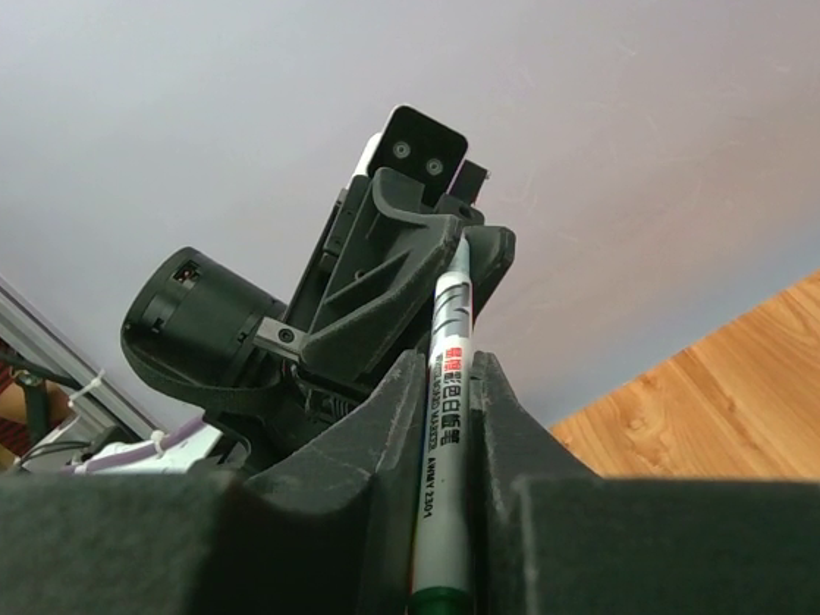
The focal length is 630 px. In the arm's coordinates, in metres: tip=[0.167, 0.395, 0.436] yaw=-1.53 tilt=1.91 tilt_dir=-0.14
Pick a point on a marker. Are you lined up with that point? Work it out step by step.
Marker: at (442, 601)
Spot straight below the gripper: (451, 368)
Gap right in the picture: about 0.005 m
Gap up in the picture: about -0.066 m
Picture right, in the arm's axes = (cos(yaw), sin(yaw)) = (cos(-1.53), sin(-1.53)) = (0.041, -0.999)
Picture up, in the arm's axes = (-sin(yaw), cos(yaw)) = (0.999, 0.041)
Move = gap right * picture right + gap up * picture up = 0.005 * (0.041, -0.999) + (-0.066) * (0.999, 0.041) = (-0.066, -0.008) m
New position = tip + move = (0.167, 0.395) + (-0.066, -0.008) = (0.101, 0.387) m
Distance to move = sqrt((-0.066)^2 + (-0.008)^2) = 0.066 m
Lined up (within 0.02 m)? 0.066 >= 0.02, so no
